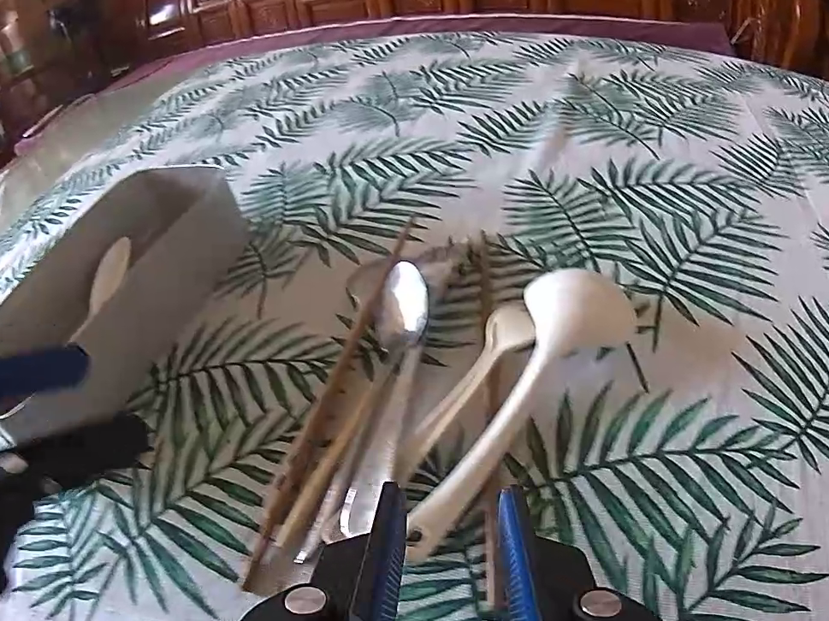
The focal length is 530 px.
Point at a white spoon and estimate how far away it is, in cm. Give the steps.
Location: (509, 329)
Endpoints: (402, 449), (527, 312)
Span in the image = √((527 − 402)² + (449 − 312)²) = 185 px
Real span ≈ 8.0 cm
Distance from the camera = focal length × real span ÷ span in the image = 530 × 8.0 ÷ 185 = 22.9 cm
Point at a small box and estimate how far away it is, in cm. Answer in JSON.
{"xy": [181, 221], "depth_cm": 26.0}
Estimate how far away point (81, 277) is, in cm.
30.7
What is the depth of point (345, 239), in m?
0.31
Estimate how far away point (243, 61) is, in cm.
66.7
